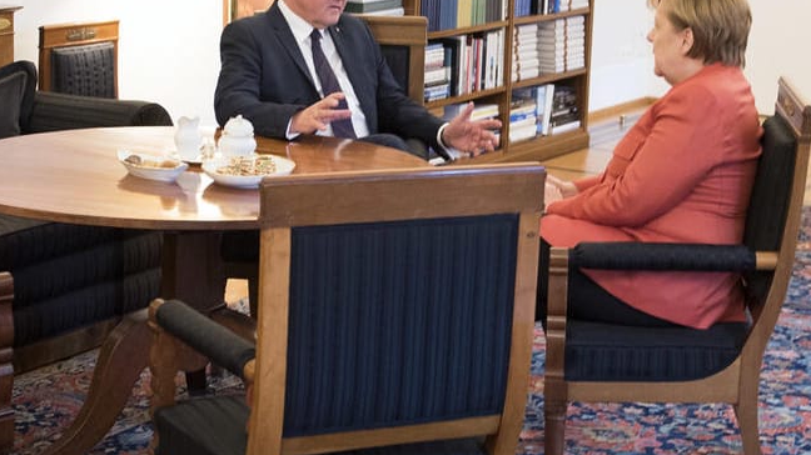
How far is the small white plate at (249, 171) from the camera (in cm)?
409.8
